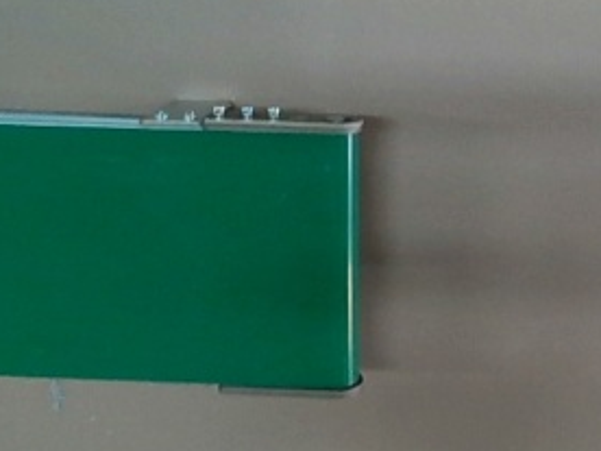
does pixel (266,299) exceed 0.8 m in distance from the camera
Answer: no
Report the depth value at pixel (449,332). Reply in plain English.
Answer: Pixel (449,332) sits 0.539 m from the camera.
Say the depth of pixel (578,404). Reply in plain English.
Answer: Pixel (578,404) is at a depth of 0.538 m.
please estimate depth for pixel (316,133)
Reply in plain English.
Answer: In camera coordinates, pixel (316,133) has a depth of 0.445 m.
